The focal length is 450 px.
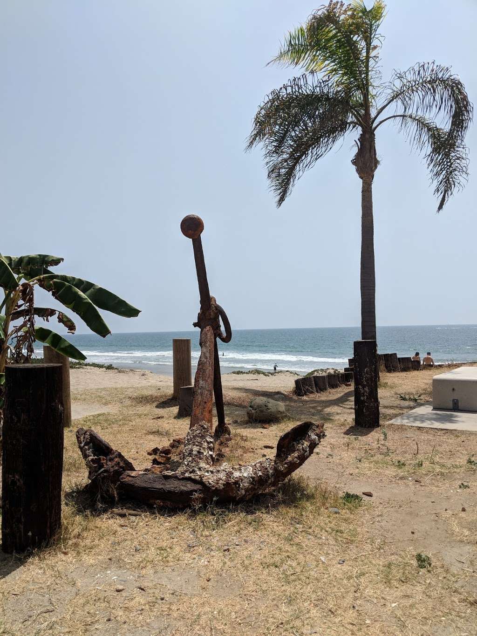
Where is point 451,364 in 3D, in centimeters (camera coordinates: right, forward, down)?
(858, 1795, 186)

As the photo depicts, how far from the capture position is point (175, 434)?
23.4ft

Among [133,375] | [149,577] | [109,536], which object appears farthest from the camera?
[133,375]

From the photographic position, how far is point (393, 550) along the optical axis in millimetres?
3180

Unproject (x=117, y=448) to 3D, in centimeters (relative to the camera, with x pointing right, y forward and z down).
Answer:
(-165, 605, 178)

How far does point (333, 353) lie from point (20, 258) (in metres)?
55.2

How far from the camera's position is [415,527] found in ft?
11.7

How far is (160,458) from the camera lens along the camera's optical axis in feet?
16.8

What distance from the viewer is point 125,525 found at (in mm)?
3555

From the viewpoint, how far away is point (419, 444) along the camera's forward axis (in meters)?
6.24

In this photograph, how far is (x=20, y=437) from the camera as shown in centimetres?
303

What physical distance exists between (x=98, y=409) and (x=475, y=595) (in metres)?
8.32

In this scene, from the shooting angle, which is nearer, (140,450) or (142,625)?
(142,625)

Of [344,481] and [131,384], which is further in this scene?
[131,384]

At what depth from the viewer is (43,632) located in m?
2.29

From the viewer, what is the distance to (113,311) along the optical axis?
5266mm

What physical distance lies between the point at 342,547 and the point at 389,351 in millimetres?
53775

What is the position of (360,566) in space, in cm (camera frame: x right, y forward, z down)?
(80, 295, 164)

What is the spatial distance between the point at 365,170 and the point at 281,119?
2522 mm

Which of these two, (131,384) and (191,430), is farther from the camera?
(131,384)

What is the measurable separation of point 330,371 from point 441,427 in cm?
684

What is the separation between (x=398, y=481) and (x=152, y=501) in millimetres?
2618

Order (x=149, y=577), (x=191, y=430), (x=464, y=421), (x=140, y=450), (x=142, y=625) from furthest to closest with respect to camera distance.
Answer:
1. (x=464, y=421)
2. (x=140, y=450)
3. (x=191, y=430)
4. (x=149, y=577)
5. (x=142, y=625)
